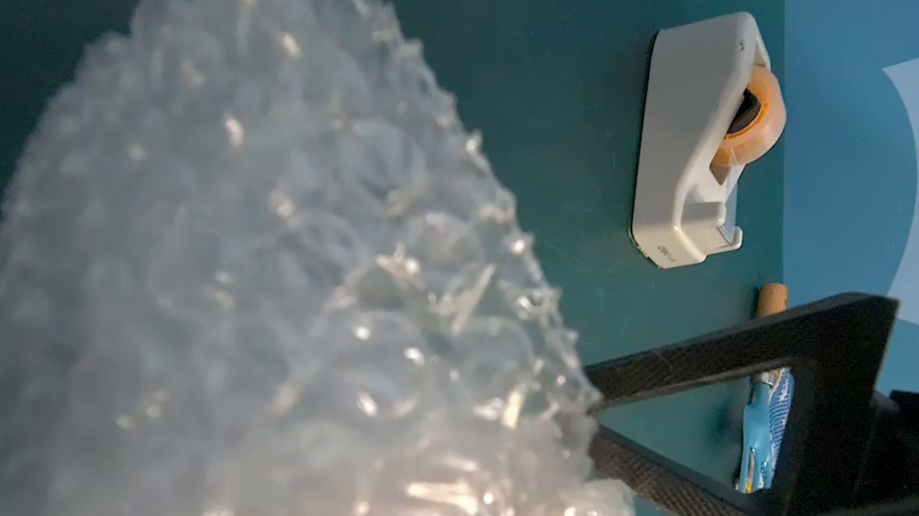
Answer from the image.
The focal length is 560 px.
**To grasp the cream tape dispenser, what opening width is needed? Answer in millimetres. A rough figure will do. Say it as you would aloud.**
sixty-seven millimetres

